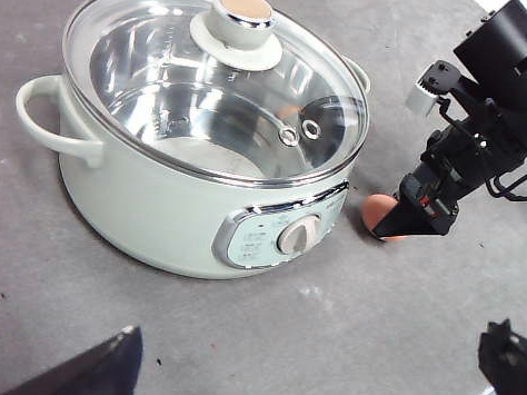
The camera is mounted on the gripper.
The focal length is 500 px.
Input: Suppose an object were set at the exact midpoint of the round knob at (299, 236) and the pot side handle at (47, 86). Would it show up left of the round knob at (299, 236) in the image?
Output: yes
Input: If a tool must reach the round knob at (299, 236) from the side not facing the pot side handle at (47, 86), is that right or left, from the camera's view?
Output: right
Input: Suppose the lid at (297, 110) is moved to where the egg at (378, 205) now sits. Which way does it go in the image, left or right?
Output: right
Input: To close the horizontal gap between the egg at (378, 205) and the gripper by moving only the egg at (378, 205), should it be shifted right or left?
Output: left
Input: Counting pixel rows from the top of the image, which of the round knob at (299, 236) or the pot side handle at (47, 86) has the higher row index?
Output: the round knob
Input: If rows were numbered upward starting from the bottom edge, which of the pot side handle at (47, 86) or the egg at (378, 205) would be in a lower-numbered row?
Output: the egg
